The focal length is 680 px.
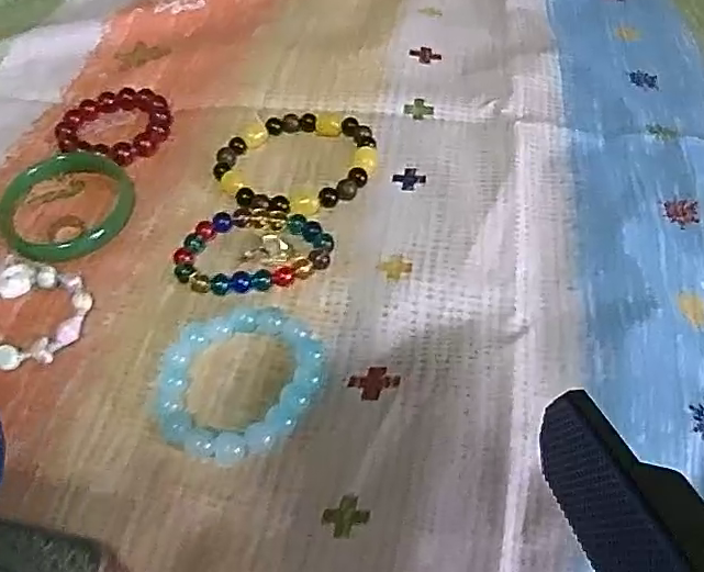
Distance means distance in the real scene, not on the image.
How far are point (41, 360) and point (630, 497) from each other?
0.247m

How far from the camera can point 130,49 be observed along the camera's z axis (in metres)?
0.428

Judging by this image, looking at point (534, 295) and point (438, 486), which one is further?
point (534, 295)

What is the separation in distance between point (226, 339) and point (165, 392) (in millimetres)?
34

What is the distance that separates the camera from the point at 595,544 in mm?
95

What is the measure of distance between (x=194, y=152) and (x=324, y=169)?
74 millimetres

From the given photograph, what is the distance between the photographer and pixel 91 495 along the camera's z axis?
0.225 metres

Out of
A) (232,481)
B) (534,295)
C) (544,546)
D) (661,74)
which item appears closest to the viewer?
(544,546)

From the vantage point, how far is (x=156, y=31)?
0.441 m

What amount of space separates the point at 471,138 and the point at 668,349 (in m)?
0.152

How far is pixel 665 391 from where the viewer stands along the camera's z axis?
9.88 inches

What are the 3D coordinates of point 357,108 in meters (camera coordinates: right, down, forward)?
(0.004, -0.099, 0.368)

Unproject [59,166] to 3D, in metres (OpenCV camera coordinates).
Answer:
(-0.162, -0.065, 0.347)

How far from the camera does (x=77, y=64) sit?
418mm

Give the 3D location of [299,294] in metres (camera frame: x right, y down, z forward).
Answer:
(-0.022, 0.004, 0.289)

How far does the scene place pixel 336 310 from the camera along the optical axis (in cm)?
28.3

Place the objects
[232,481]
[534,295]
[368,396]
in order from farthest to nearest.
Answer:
1. [534,295]
2. [368,396]
3. [232,481]

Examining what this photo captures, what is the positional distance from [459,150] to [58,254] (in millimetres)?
208

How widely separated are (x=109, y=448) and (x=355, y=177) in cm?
17.3

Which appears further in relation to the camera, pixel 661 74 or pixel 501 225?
pixel 661 74

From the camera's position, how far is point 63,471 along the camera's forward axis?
0.760 feet

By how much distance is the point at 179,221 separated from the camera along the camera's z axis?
12.61 inches

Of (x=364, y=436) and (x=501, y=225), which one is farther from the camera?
(x=501, y=225)
